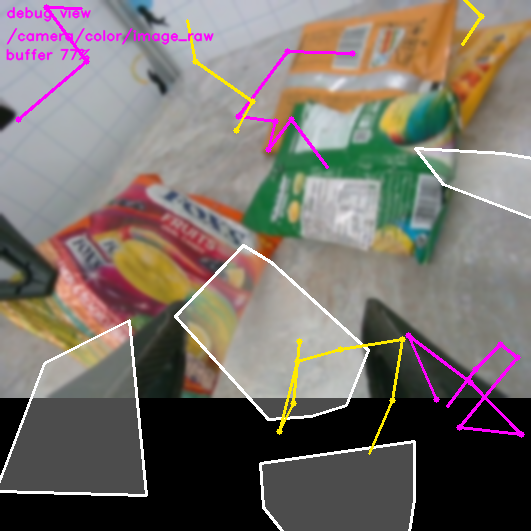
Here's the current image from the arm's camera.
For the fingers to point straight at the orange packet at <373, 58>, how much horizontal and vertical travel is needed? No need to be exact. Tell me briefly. Slide 90 mm to the right and 60 mm up.
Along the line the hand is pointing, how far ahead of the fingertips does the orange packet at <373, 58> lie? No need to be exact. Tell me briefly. 251 mm forward.
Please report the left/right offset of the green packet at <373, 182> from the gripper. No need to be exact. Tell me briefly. Roughly 70 mm to the right for the green packet at <373, 182>.
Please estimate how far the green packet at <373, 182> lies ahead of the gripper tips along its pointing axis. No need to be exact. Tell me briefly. About 141 mm along the axis.
